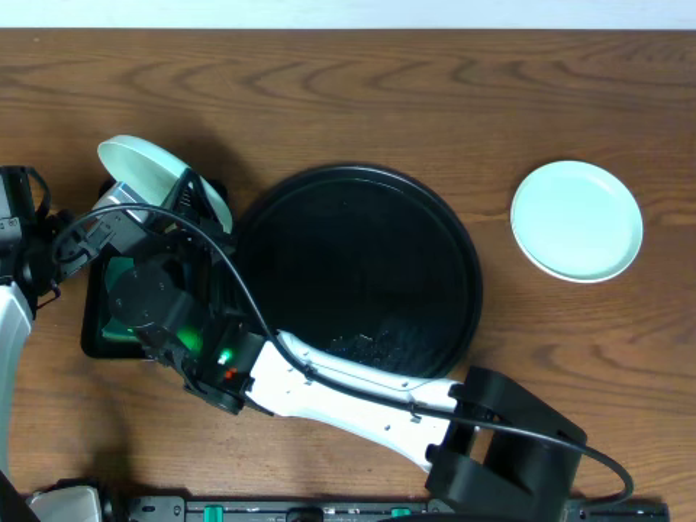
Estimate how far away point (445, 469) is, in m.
0.43
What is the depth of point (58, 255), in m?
0.74
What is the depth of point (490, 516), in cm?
43.3
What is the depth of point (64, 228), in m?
0.74
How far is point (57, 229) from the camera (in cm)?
74.1
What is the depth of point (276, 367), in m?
0.56
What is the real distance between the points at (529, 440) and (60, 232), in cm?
52.1
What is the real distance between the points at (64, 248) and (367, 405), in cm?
40.9
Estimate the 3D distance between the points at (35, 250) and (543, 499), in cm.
45.9
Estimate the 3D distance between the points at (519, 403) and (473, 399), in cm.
3.4
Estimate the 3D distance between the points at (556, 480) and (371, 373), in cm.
14.6
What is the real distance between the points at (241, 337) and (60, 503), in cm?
23.2
